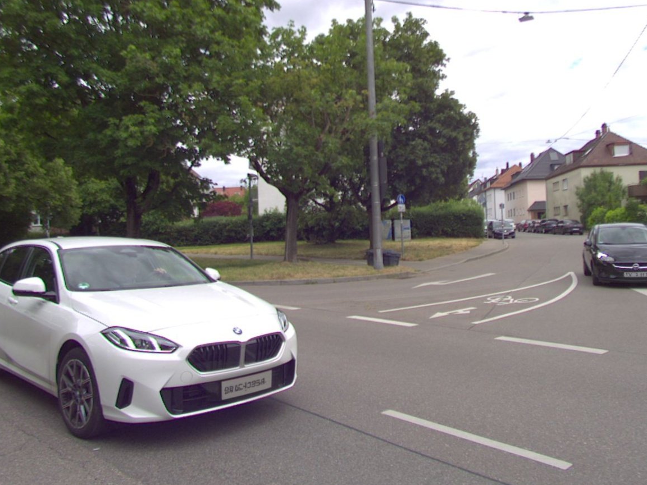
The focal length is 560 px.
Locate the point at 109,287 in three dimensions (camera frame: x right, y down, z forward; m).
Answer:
(-2.34, 0.47, 6.22)

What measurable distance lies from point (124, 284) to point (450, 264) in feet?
58.3

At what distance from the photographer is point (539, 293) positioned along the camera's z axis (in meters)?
12.7

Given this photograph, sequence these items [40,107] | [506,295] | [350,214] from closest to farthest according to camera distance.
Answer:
[506,295], [40,107], [350,214]

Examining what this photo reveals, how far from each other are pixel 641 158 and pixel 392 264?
156 feet

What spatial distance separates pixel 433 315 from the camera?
33.4ft

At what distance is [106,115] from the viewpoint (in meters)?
19.6

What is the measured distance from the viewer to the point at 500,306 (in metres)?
11.1

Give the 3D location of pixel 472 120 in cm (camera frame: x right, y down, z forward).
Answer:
(693, -552, 2579)

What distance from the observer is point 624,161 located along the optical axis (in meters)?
55.9

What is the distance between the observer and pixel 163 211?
69.7ft

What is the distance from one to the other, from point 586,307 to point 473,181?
20183mm

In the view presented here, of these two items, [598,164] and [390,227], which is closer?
[390,227]

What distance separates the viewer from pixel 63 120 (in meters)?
24.0

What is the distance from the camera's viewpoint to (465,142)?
86.1ft

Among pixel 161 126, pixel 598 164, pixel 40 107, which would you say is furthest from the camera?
pixel 598 164

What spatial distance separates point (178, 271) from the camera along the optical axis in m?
5.99

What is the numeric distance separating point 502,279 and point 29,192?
3101cm

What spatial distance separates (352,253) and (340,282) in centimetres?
1361

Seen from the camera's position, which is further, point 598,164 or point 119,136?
point 598,164

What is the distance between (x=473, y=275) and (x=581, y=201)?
42067mm

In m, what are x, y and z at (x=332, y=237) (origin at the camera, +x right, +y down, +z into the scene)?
(0.61, -0.34, 35.66)

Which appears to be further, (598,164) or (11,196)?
(598,164)
